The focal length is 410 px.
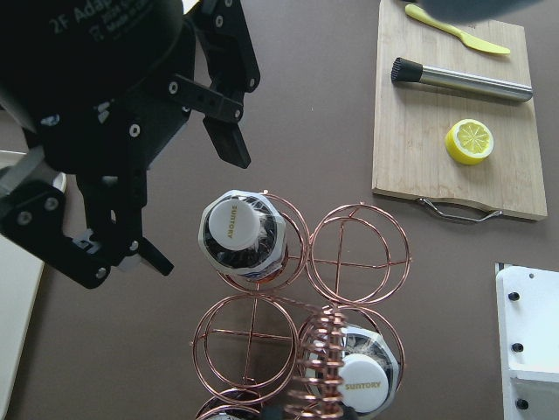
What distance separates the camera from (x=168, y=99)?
0.18 m

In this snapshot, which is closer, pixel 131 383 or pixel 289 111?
pixel 131 383

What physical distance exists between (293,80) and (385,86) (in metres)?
0.13

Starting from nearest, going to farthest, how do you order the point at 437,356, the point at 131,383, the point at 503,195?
the point at 131,383 → the point at 437,356 → the point at 503,195

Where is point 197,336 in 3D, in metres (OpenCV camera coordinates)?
(-0.090, 0.136, 0.446)

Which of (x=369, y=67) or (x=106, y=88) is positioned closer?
(x=106, y=88)

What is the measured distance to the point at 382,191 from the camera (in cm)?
51.8

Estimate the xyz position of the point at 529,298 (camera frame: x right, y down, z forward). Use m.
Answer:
(0.306, 0.106, 0.497)

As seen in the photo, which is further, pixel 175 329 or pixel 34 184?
pixel 175 329

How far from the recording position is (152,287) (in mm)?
456

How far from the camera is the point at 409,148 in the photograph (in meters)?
0.54

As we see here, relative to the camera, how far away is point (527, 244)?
0.54 m

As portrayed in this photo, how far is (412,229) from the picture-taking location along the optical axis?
521 millimetres

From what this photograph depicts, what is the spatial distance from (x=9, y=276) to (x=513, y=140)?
66.0 cm

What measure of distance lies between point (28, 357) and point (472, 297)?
1.659ft

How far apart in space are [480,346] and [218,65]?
0.45 m

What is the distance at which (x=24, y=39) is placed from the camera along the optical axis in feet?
0.40

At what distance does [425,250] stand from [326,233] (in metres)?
0.13

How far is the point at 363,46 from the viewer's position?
1.997 feet

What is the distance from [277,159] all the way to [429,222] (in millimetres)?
213

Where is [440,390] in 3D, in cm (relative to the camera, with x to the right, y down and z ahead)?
(18.2, 20.2, 46.0)

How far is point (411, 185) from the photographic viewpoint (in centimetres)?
52.4

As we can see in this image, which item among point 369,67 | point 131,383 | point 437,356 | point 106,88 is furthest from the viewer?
point 369,67
